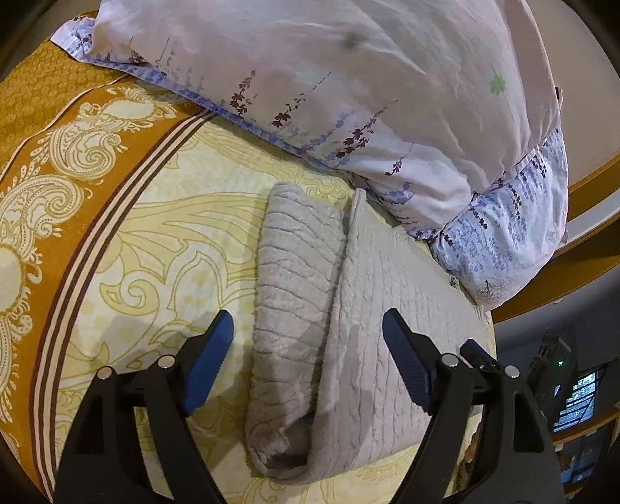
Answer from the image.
How far is the point at (x=360, y=381) to the point at (x=413, y=116) (inches)? Roughly is fine.
8
how far between the point at (x=154, y=217) and the point at (x=441, y=205)
Report lengths in inches. Roughly is fine.
11
Quick one: depth of the point at (x=441, y=205) (inches)? Roughly is fine.
10
Give the 3D distance separating the point at (x=383, y=273) and the point at (x=239, y=396). Report lengths in inches. Roughly is fine.
6
How much distance separates the camera from the point at (x=239, y=396) (inches)? Roughly is fine.
4
Which is closest to the camera between the point at (x=370, y=277) and the point at (x=360, y=381)?
point at (x=360, y=381)
Which is nearer in depth, the point at (x=413, y=116) or the point at (x=154, y=217)?
point at (x=154, y=217)
